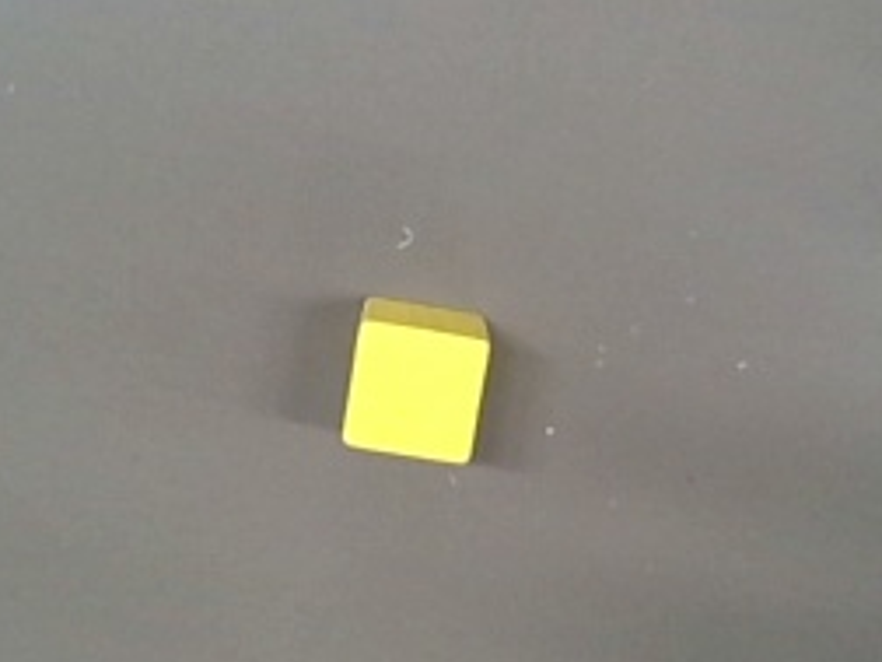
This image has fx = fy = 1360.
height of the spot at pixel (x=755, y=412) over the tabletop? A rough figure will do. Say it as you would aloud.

zero centimetres

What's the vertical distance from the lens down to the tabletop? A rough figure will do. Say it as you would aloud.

fifty-five centimetres

